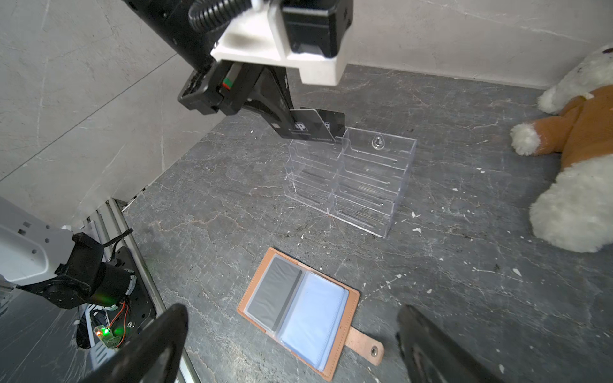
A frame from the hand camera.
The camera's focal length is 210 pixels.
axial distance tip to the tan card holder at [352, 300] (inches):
5.4
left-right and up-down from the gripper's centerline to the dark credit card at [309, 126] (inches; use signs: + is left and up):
-0.8, 1.6
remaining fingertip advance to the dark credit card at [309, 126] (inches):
7.1
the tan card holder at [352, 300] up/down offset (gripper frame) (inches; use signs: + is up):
-6.7
